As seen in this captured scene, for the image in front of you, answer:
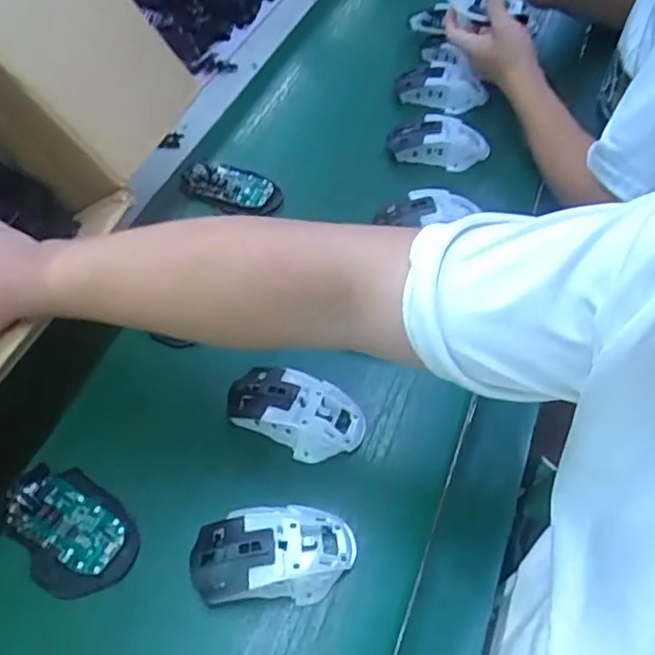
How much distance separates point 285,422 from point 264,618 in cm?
14.2

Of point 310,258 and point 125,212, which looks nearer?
point 310,258

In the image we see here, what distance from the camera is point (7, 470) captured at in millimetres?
703

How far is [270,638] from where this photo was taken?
1.440 feet

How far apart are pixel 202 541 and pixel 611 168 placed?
18.81 inches

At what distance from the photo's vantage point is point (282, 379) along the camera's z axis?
0.52 m

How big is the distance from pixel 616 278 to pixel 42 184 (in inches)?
19.34

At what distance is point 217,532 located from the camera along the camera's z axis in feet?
1.53

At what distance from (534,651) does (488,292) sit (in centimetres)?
24.3

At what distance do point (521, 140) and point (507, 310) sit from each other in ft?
1.50

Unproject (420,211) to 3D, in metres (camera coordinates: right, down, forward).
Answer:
(0.094, -0.118, 0.639)

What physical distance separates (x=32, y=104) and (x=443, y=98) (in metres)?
0.47

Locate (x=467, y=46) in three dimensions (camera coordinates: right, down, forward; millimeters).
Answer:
(161, -323, 724)

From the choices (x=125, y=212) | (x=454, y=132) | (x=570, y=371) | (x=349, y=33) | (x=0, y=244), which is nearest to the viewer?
(x=570, y=371)

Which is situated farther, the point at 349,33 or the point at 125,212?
the point at 349,33

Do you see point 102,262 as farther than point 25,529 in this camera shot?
No

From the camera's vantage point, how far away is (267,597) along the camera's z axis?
1.475ft

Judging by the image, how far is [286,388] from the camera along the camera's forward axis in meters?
0.52

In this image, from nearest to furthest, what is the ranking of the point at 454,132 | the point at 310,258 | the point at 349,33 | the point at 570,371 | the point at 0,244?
the point at 570,371 → the point at 310,258 → the point at 0,244 → the point at 454,132 → the point at 349,33

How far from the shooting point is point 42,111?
49.3 centimetres

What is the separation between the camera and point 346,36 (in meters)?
0.95

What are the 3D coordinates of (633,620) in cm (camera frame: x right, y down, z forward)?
(15.3, 14.7, 31.6)

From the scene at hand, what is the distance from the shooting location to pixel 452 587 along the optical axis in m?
0.45
